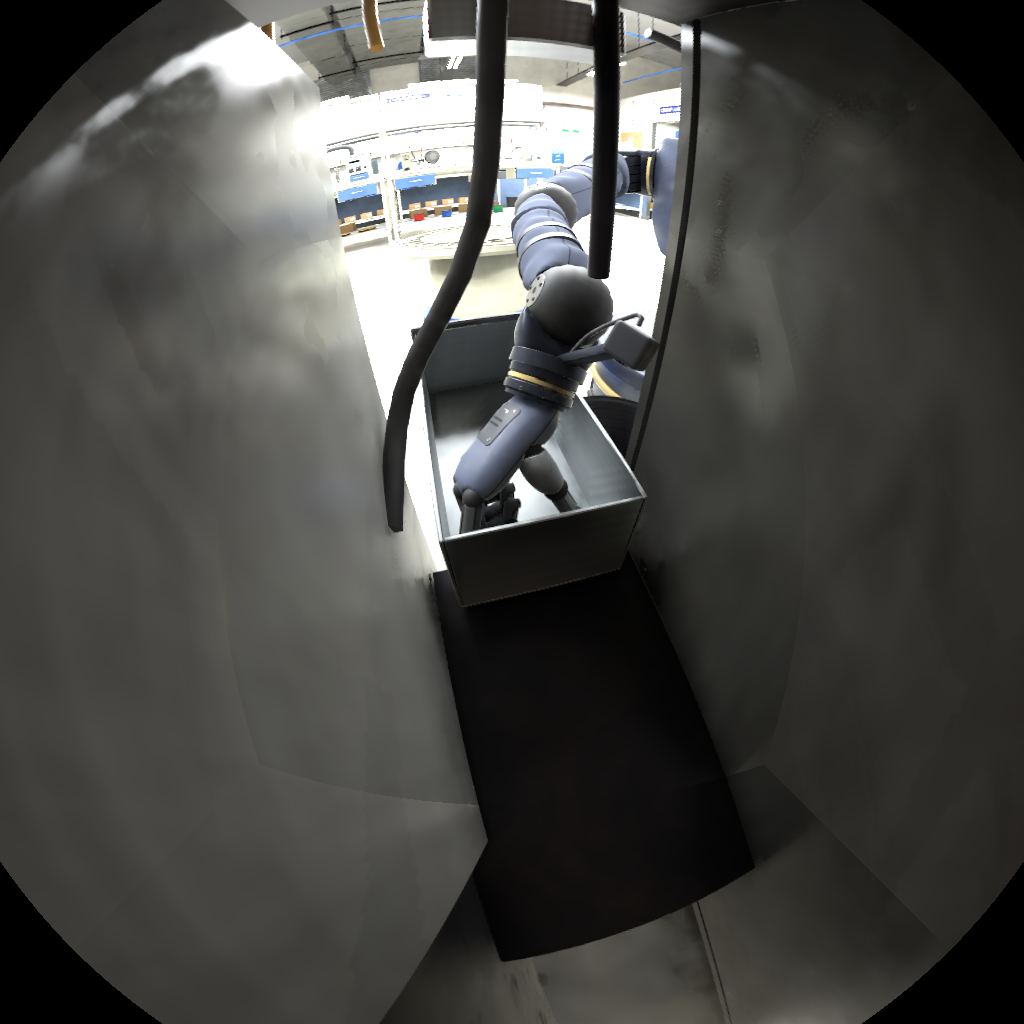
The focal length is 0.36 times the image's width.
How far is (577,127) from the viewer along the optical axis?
15.137 ft

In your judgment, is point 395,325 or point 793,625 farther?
point 395,325

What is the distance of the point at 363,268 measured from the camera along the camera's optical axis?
2.564 metres

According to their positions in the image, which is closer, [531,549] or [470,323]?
[531,549]

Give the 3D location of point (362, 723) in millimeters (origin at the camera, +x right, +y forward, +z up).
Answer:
(-43, 90, -61)

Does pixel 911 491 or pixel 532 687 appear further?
pixel 532 687

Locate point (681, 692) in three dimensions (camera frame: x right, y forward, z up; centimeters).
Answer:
(15.4, 28.8, -16.4)

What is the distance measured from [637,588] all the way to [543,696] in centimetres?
14.4

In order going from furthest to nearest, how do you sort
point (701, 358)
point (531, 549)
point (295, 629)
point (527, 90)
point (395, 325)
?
point (527, 90) > point (395, 325) > point (531, 549) > point (701, 358) > point (295, 629)

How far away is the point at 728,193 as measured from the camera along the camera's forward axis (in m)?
0.127

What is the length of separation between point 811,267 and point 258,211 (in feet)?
0.692

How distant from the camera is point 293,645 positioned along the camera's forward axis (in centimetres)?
6.7

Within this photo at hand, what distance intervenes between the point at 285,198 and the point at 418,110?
515.1 centimetres

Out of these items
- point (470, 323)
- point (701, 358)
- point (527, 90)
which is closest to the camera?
point (701, 358)

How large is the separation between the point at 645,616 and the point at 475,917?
0.307m

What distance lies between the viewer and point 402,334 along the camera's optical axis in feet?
4.790

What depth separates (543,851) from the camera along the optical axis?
0.208m

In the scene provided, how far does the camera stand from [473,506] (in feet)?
0.952

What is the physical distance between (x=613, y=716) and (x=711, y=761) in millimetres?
104

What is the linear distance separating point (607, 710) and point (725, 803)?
0.483ft

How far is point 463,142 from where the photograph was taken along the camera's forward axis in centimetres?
453.3

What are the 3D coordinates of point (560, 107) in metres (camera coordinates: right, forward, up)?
(0.963, 4.220, 8.035)

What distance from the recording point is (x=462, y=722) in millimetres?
282
